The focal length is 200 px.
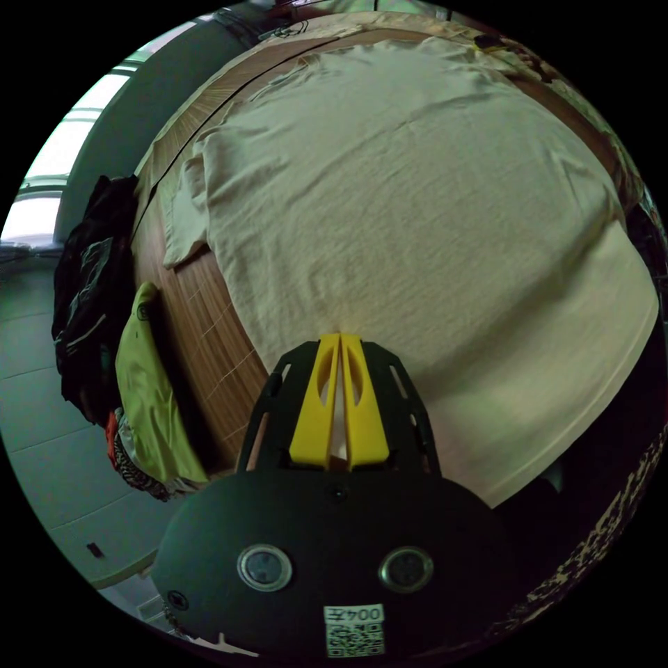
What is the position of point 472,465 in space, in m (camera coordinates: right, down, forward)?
(0.288, 0.265, 0.306)

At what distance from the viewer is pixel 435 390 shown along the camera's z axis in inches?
12.65

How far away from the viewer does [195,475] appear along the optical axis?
1.465 ft

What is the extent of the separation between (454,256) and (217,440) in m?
0.782

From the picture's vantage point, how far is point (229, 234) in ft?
1.308

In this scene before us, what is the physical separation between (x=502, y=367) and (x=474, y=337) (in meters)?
0.087

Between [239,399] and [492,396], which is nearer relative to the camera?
[492,396]

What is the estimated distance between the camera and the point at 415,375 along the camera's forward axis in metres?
0.323

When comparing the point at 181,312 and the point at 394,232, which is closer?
the point at 394,232

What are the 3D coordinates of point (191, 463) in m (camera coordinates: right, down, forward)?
(-0.472, 0.393, 0.445)

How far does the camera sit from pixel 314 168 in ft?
1.061

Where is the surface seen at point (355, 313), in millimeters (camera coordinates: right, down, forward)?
(32, -49, 342)

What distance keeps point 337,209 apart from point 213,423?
2.184 ft

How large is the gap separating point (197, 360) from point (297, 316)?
38.3cm

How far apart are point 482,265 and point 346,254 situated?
23.9cm

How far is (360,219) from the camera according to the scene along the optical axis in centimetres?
31.6

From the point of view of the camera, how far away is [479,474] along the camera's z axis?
0.983ft

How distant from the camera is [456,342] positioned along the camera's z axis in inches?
11.54

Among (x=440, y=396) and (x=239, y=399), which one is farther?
(x=239, y=399)

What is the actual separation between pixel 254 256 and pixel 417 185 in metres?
0.367

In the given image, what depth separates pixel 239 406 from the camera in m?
0.460
